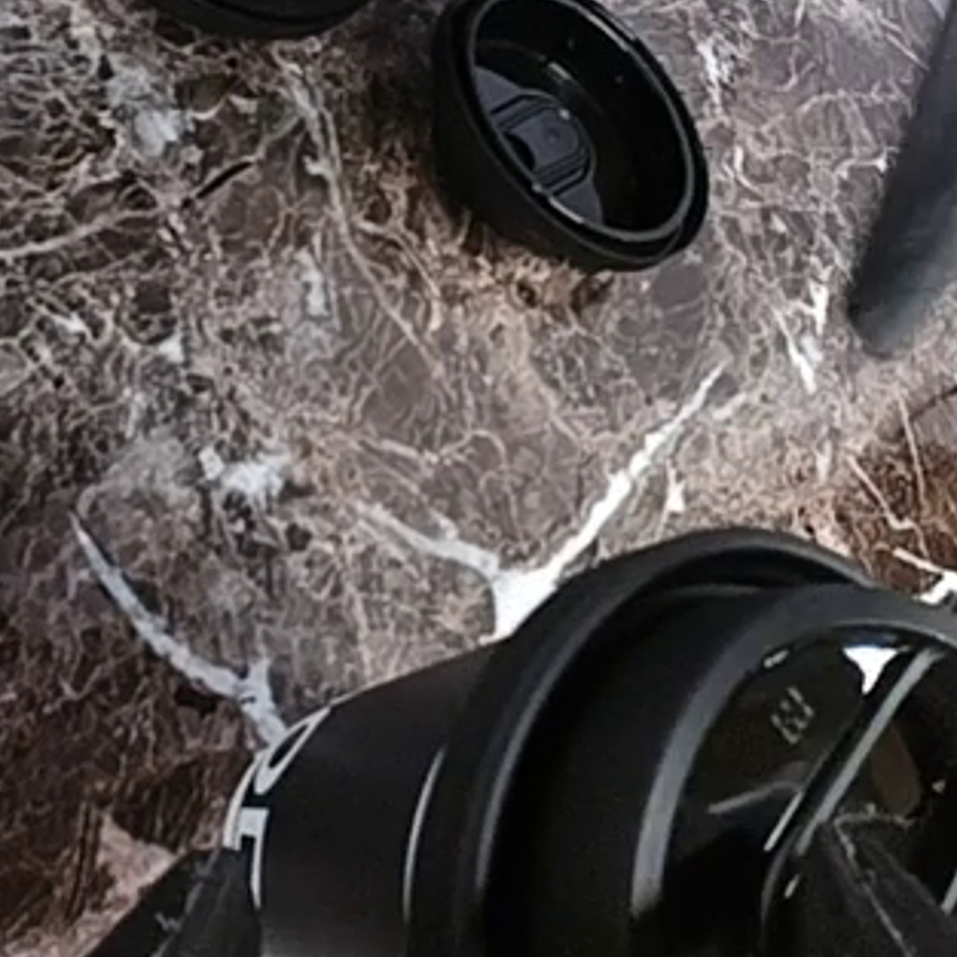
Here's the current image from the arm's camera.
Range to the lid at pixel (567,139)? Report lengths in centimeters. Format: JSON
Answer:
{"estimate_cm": 28.2}
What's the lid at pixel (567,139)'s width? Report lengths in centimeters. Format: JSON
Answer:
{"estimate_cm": 8.7}
